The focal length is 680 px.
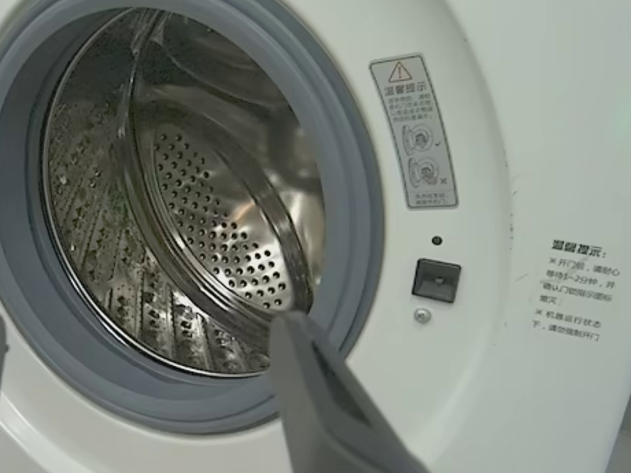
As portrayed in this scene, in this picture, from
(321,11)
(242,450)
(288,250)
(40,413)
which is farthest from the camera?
(288,250)

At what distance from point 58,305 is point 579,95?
0.420 meters

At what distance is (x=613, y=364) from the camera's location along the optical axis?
1.215 feet

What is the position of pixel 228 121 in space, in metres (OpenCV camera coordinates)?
(-0.104, -0.138, 0.821)

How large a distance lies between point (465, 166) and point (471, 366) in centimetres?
11.0

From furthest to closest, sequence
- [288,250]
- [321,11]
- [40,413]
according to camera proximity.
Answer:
1. [288,250]
2. [40,413]
3. [321,11]

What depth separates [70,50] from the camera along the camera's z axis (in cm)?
49.7

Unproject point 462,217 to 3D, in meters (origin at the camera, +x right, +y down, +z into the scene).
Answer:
(0.073, -0.010, 0.393)

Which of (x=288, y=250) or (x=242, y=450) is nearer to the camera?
(x=242, y=450)

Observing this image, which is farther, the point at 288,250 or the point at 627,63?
the point at 288,250

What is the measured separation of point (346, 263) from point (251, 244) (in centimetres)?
44.1

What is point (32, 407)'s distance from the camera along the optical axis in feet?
1.813

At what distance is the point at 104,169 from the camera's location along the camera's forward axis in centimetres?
82.0

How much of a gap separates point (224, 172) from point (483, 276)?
1.628 feet

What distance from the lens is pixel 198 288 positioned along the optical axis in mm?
839

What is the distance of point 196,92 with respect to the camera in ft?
2.702

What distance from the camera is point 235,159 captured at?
830mm

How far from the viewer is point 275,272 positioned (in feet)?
2.771

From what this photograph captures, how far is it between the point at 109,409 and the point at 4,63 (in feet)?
0.931

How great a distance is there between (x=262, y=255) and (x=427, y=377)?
44.7 cm

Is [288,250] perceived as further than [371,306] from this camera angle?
Yes

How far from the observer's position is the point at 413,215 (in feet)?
1.322

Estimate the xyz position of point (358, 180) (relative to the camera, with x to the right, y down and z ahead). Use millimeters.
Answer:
(22, -31, 406)
